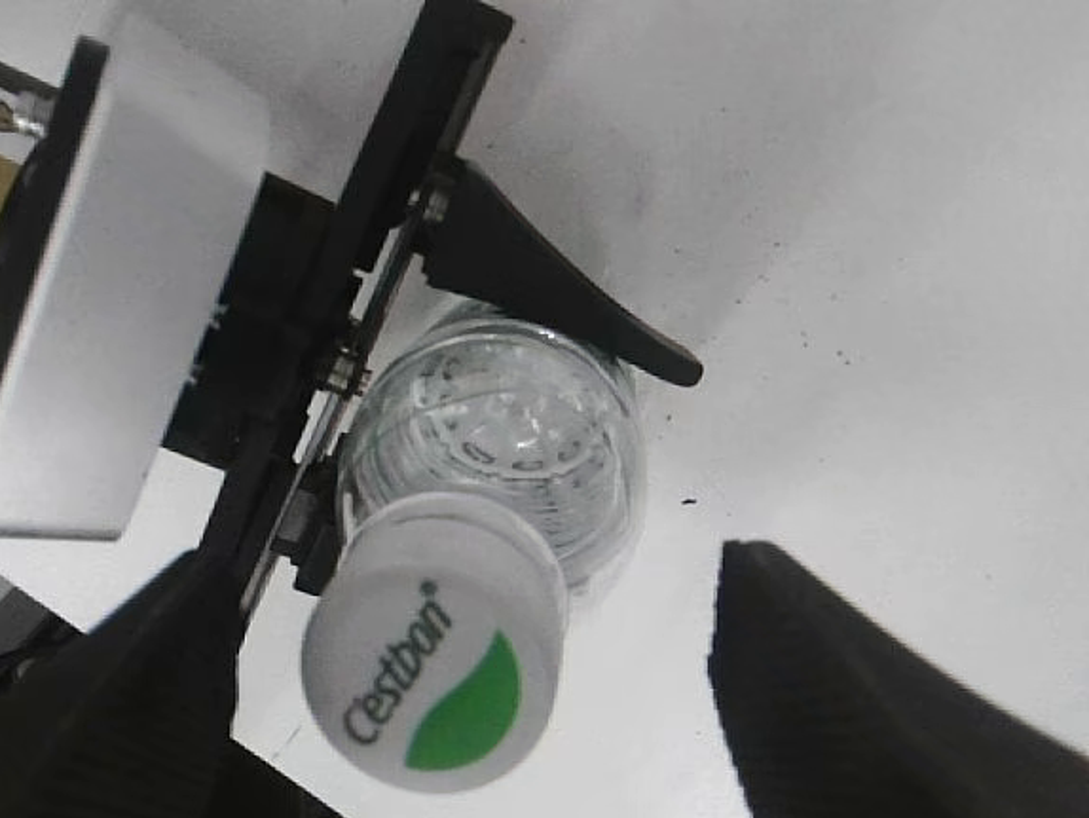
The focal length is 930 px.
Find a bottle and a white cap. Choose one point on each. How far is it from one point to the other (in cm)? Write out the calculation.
Bottle: at (492, 475), depth ≈ 16.9 cm
White cap: at (437, 627), depth ≈ 10.6 cm
Offset across the image ≈ 1.5 cm
Depth offset = 16.9 − 10.6 = 6.3 cm
Distance = √(offset across the image² + depth offset²) = √(1.5² + 6.3²) = 6.5 cm
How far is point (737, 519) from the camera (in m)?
0.282
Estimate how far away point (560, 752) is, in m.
0.310
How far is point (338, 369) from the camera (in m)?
0.187
